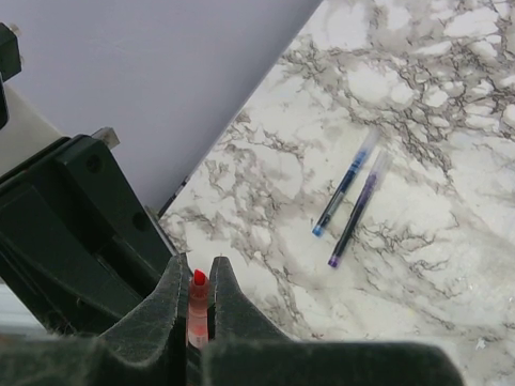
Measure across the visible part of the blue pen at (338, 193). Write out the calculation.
Real size ~ 14.7 cm
Edge pixels: (314, 234), (378, 129)
Apparent size = sqrt((378 - 314)**2 + (234 - 129)**2) = 123 px
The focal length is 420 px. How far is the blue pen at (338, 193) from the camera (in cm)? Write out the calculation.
Depth = focal length * real size / apparent size = 420 * 14.7 / 123 = 50.2 cm
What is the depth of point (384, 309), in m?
0.407
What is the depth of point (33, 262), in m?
0.163
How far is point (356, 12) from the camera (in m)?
0.605
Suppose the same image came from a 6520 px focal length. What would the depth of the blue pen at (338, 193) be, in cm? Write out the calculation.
Depth = focal length * real size / apparent size = 6520 * 14.7 / 123 = 779.2 cm
